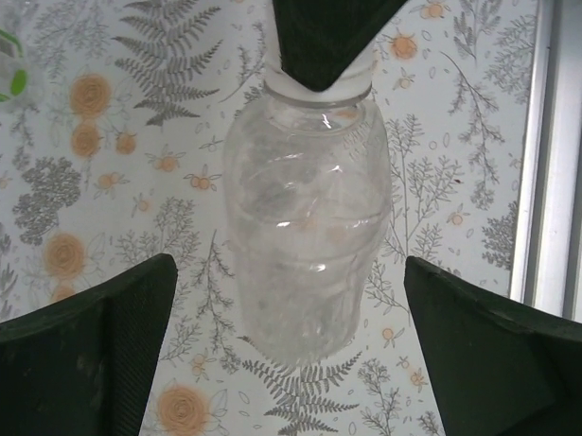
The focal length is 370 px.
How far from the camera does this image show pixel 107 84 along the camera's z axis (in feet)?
1.075

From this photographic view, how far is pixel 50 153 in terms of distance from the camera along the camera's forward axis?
33.2 centimetres

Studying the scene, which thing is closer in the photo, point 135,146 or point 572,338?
point 572,338

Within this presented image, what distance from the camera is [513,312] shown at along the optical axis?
86 mm

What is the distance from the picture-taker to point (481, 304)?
0.092 meters

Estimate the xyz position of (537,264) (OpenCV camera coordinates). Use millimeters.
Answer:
(192, 36, 290)

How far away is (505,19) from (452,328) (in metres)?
0.299

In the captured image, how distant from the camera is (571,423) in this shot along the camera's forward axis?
2.45 inches

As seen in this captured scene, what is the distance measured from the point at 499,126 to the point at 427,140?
5.7cm

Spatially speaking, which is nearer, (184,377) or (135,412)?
(135,412)

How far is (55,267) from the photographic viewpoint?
0.330 metres

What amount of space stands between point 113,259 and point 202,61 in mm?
192

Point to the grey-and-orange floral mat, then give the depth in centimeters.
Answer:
(110, 179), 32.6 centimeters

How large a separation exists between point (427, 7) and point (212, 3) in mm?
181

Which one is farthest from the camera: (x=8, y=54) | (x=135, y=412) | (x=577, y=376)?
(x=8, y=54)

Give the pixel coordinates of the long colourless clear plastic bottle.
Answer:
(308, 226)

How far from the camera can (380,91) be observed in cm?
30.4

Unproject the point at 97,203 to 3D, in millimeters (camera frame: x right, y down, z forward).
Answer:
(-174, -13, 327)

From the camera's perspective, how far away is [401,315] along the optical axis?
300 mm
